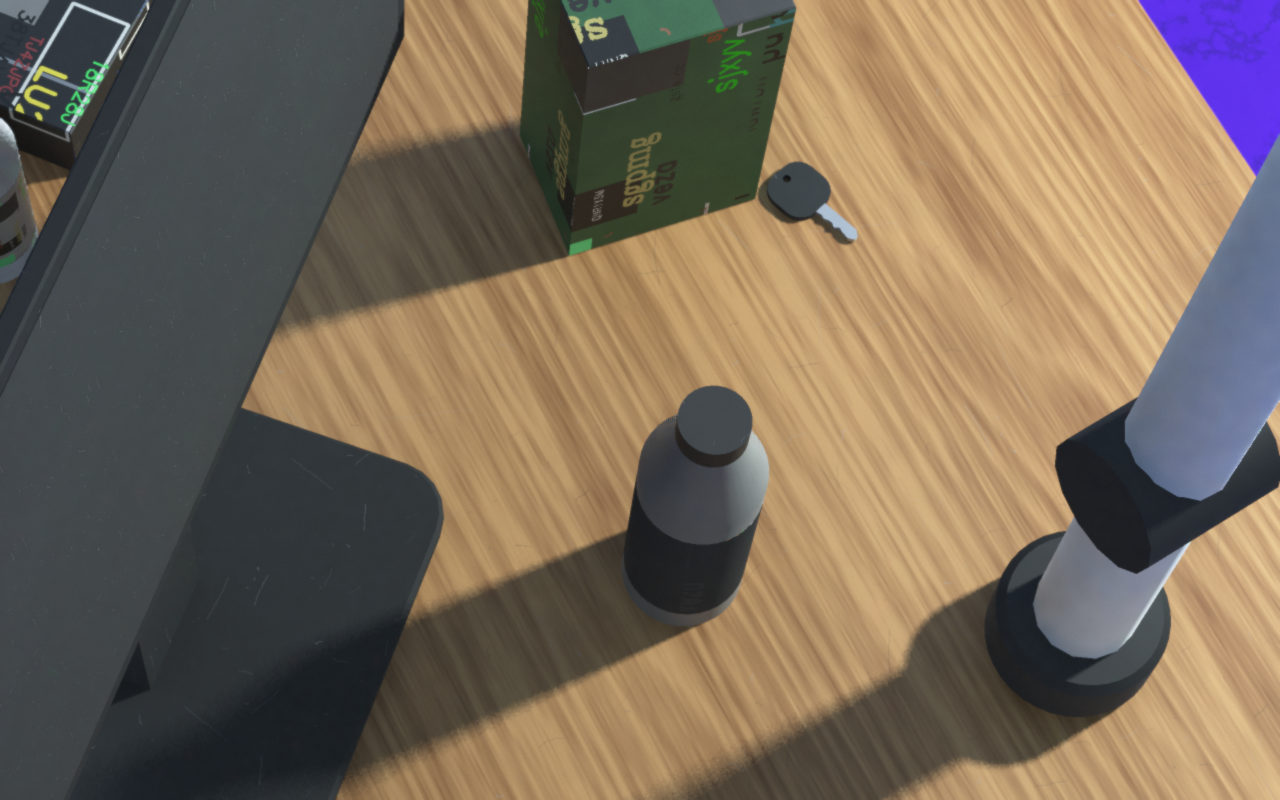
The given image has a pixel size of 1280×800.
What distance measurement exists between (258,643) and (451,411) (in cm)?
14.2

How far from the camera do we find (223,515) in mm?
1306

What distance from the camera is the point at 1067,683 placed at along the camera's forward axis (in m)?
1.274

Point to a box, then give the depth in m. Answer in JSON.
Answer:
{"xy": [648, 109], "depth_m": 1.281}

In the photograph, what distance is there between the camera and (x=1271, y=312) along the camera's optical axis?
3.209 feet

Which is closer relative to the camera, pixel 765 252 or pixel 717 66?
pixel 717 66

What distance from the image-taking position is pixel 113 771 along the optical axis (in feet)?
4.116

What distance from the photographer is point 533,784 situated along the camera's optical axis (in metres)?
1.275

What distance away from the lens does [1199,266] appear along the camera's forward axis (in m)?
1.403

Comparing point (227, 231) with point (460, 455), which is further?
point (460, 455)

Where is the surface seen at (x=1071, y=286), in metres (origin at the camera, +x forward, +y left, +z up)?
(1.394, -0.203, 0.053)

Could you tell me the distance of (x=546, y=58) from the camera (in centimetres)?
130.0

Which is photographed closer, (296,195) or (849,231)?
(296,195)

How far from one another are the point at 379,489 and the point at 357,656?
0.079 metres

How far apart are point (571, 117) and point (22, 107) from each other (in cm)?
26.0

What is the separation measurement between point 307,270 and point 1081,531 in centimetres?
39.0

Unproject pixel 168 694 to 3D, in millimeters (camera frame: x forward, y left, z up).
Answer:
(1270, 202, -126)

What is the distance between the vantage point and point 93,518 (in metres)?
1.032
